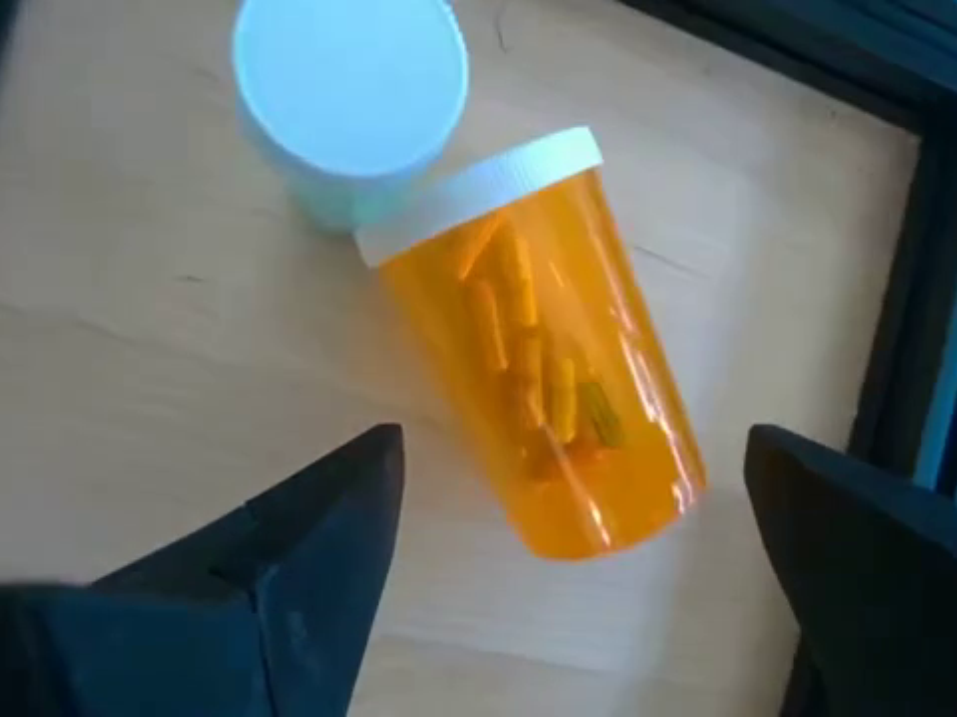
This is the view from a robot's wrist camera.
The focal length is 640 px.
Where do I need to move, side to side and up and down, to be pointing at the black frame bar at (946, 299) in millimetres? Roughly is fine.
Translate 94mm to the right and 15mm up.
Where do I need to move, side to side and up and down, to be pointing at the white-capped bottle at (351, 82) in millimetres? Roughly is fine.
Translate 28mm to the left and 59mm up.
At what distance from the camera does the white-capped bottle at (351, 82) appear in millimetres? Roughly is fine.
It's 74mm away.
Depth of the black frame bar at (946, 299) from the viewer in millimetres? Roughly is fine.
It's roughly 148mm from the lens.
